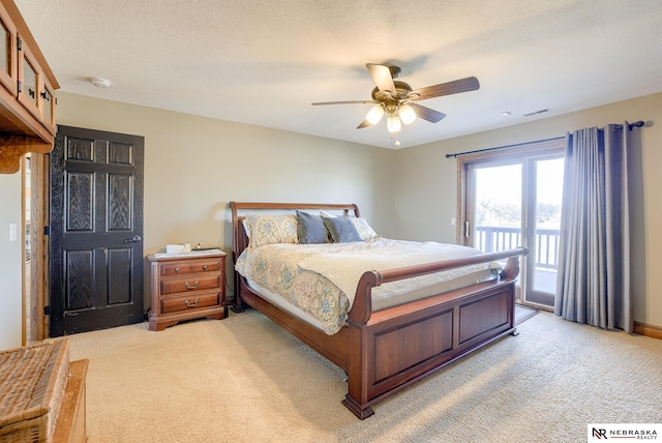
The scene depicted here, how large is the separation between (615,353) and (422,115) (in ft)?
9.28

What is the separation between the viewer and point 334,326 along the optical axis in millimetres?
1997

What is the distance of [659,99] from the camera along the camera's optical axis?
10.2 ft

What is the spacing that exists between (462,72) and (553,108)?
1.70 metres

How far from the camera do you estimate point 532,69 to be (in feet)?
8.55

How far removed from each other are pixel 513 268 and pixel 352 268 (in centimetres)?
196

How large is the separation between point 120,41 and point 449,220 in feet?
15.6

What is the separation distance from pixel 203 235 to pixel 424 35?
3.35m

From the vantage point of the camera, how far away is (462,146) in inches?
189

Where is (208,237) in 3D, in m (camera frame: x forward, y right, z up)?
(3.99, -1.64, -0.21)

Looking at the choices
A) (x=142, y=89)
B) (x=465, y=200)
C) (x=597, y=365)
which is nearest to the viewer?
(x=597, y=365)

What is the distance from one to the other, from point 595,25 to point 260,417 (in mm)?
3376

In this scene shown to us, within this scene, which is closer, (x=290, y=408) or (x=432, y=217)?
(x=290, y=408)

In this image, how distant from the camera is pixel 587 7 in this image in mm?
1813

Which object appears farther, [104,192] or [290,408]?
[104,192]

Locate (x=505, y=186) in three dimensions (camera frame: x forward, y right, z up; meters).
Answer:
(4.48, 2.62, 0.52)

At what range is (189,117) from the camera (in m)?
3.81

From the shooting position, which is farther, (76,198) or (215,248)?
(215,248)

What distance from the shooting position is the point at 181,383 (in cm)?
226

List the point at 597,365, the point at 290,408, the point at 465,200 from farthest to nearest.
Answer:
the point at 465,200
the point at 597,365
the point at 290,408

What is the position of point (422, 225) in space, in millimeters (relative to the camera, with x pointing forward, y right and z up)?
(5457, 1677, -66)

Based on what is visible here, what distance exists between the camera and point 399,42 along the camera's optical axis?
2.19 m

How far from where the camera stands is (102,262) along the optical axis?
10.7 feet
